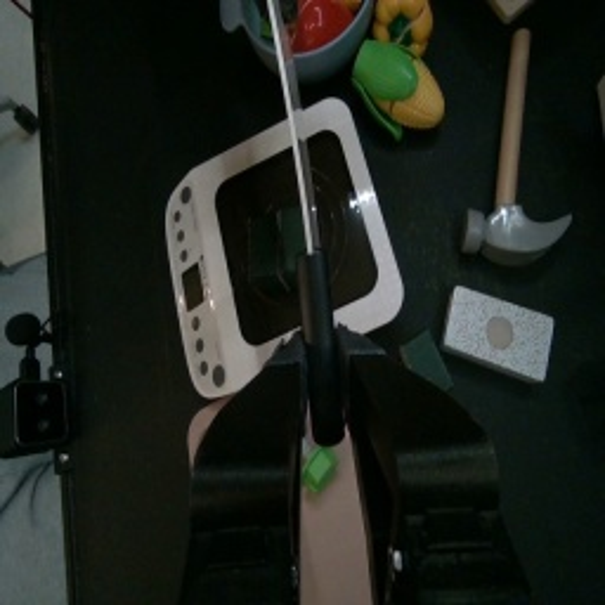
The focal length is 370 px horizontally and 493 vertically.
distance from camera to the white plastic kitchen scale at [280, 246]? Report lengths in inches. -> The camera is 10.8 in from the white plastic kitchen scale at [280, 246].
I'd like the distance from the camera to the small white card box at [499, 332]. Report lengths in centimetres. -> Roughly 27.8 cm.
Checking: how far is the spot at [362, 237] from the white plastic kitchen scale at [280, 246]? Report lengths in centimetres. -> Estimated: 7.4 cm.
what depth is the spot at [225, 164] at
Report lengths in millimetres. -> 342 mm.
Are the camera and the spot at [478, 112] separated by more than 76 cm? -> No.
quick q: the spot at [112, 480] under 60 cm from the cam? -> Yes.
